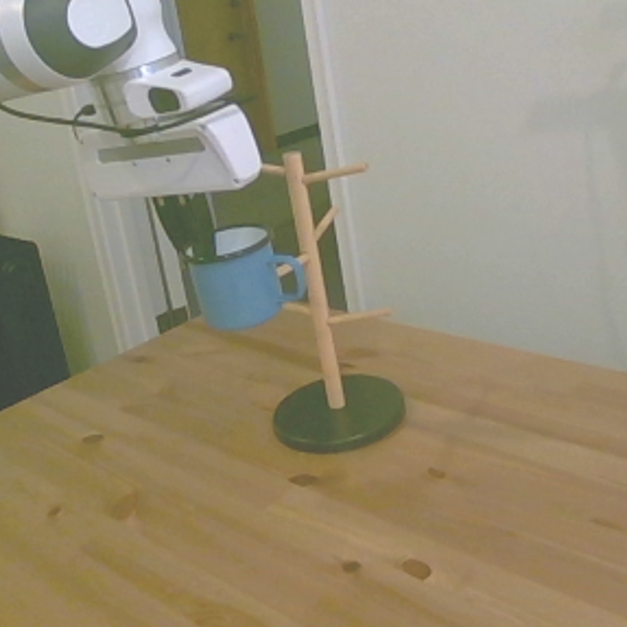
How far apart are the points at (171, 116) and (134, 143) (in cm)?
7.3
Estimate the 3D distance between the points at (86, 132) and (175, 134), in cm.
11.2
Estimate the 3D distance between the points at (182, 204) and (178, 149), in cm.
6.1
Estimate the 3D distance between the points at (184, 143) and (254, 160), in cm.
6.5
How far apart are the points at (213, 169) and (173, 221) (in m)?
0.09
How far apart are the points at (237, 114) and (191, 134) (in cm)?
4.5
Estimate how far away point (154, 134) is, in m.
0.79
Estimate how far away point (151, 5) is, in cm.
76.2
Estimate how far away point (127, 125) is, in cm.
78.7
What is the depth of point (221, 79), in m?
0.77
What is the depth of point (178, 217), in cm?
83.4
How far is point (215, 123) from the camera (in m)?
0.75
